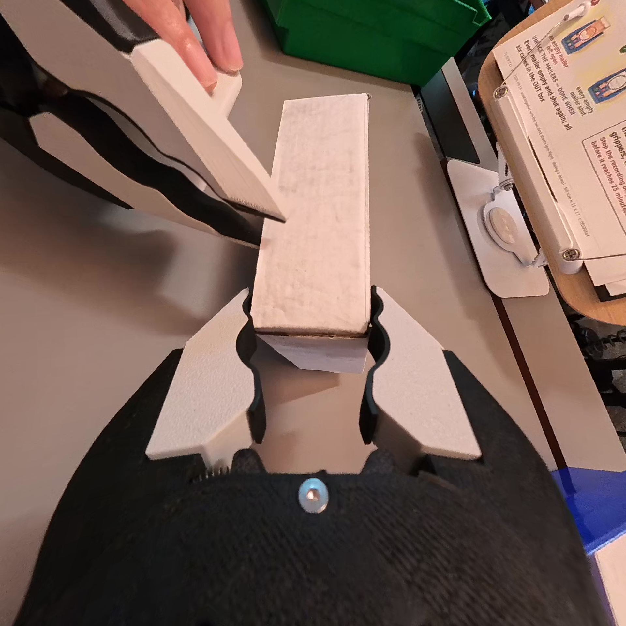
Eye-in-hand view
(1) Pixel (465, 276) closer than pixel (482, 111)? Yes or no?
Solution: yes
(2) Camera distance of pixel (421, 115) (centimetres)? A rough figure will do. Digits only.
Solution: 41
(3) How far is pixel (465, 276) to pixel (421, 115) (centimetres)? A rough figure will do. Digits only.
Solution: 27
(4) Of pixel (101, 4) and pixel (412, 230), which is a longer way from the camera?
Solution: pixel (412, 230)
(5) Between pixel (501, 451) and pixel (355, 258), which is further from where the shot was taken?
Solution: pixel (355, 258)
(6) Next, the distance between pixel (482, 111) and pixel (501, 451). (Unit: centimetres) A rough figure will do. Digits only.
Solution: 200
